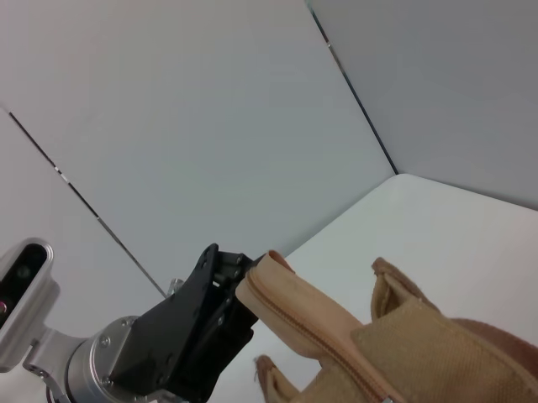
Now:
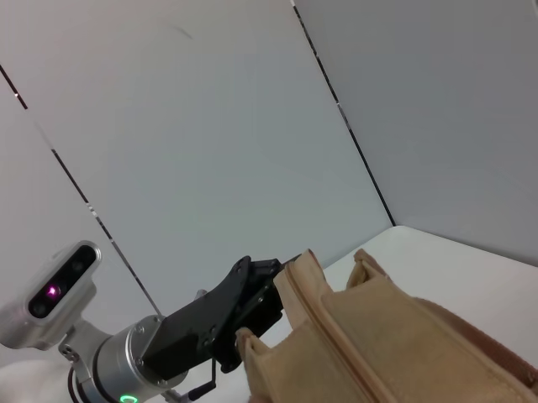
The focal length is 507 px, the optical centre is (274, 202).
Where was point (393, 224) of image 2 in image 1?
[396, 172]
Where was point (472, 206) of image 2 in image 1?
[484, 154]
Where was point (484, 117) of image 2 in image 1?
[500, 54]
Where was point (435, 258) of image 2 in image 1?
[443, 210]
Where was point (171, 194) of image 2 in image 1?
[150, 158]
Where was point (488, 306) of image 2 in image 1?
[506, 267]
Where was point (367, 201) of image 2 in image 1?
[366, 149]
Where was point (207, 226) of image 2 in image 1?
[193, 190]
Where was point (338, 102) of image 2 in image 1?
[328, 41]
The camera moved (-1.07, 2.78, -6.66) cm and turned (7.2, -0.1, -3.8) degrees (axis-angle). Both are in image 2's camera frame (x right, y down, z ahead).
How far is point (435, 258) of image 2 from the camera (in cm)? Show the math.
Match in image 1: (443, 210)
Lens distortion: small
Corrected for the turn = (443, 210) rotated by (-7.2, 0.1, 3.8) degrees = (443, 286)
Disparity in y = 286 - 258 = 28 px
Pixels from centre = 286 - 202 = 84 px
Depth = (focal length * move down - pixels from centre * move ahead) / disparity = (507 * 2.78 - 84 * (-6.66)) / 28 = (1409.46 - (-559.44)) / 28 = 1968.9 / 28 = 70.3 cm
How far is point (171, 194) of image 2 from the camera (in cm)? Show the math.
Match in image 1: (150, 158)
Lens distortion: small
Corrected for the turn = (150, 158) rotated by (-7.2, 0.1, 3.8) degrees = (152, 214)
Disparity in y = 214 - 194 = 20 px
Pixels from centre = 214 - 202 = 12 px
Depth = (focal length * move down - pixels from centre * move ahead) / disparity = (507 * 2.78 - 12 * (-6.66)) / 20 = (1409.46 - (-79.92)) / 20 = 1489.38 / 20 = 74.5 cm
